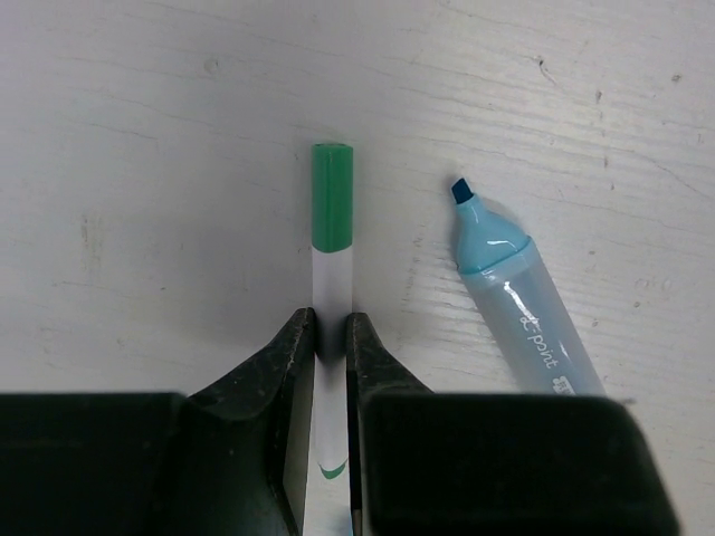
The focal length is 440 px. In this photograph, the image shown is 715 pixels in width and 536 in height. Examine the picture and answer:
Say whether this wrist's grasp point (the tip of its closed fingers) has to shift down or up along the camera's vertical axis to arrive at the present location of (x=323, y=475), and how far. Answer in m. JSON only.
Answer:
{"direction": "down", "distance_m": 0.066}

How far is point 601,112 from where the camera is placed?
12.3 centimetres

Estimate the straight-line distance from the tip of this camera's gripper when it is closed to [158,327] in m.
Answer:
0.064

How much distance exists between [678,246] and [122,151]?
0.176 meters

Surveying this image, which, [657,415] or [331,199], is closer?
[331,199]

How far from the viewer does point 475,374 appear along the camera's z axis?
156mm

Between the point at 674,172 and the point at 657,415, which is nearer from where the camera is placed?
the point at 674,172

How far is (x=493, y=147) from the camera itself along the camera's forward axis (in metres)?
0.128

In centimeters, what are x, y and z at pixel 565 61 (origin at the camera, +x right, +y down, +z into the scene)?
(5.9, -5.8, 11.9)

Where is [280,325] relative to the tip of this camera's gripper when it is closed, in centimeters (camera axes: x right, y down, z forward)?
(-1.9, 0.2, 0.5)

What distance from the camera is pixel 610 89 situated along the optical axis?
12.0cm

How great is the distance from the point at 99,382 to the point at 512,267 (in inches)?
6.16

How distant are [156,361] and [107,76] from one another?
98mm

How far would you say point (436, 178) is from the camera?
132 millimetres

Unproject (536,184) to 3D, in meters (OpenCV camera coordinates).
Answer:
(0.056, -0.026, 0.131)

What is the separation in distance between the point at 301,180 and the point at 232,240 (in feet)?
0.101

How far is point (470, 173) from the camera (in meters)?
0.131

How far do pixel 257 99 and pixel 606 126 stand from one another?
100 mm

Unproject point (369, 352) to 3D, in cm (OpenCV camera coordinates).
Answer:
(0.5, 1.9, 10.4)

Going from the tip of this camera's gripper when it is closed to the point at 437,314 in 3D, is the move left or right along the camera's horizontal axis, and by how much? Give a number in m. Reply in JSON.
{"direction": "right", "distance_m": 0.035}

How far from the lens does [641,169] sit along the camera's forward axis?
127 millimetres

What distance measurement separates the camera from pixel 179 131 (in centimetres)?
13.2

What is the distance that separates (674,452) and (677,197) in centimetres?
9.9

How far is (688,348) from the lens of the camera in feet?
0.482
